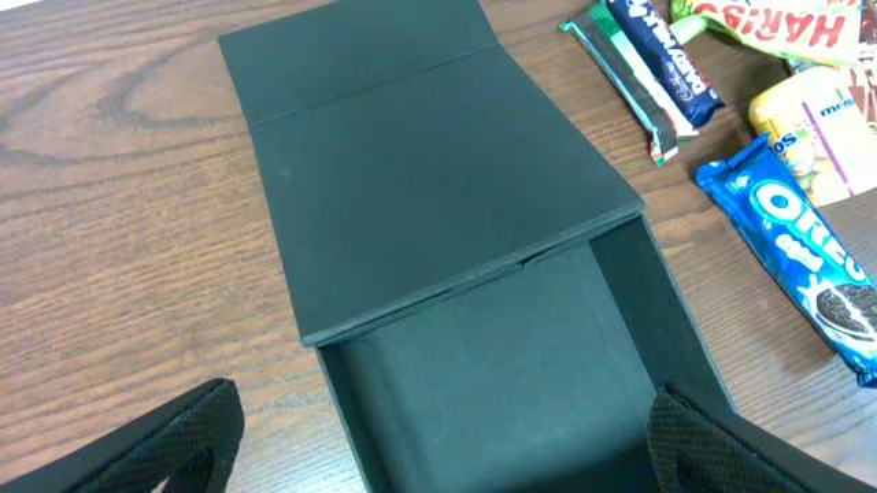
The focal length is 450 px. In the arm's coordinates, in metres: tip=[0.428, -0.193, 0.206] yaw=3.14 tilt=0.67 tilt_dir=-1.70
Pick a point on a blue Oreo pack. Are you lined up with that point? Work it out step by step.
Blue Oreo pack: at (750, 185)
Spot straight below the gripper: (406, 362)
Error right in the picture ≈ 0.238 m
Error up in the picture ≈ 0.122 m
Picture right, in the arm's axes = (cos(yaw), sin(yaw)) = (cos(3.14), sin(3.14)) = (-1.000, 0.002)
Picture up, in the arm's axes = (-sin(yaw), cos(yaw)) = (-0.002, -1.000)
Move = error right × picture right + error up × picture up = 0.238 × (-1.000, 0.002) + 0.122 × (-0.002, -1.000) = (-0.238, -0.122) m
New position = tip + move = (0.428, -0.193) + (-0.238, -0.122) = (0.190, -0.315) m
Length of the move = √((-0.238)² + (-0.122)²) = 0.267 m
Lined up (within 0.02 m)? 0.267 ≥ 0.02, so no
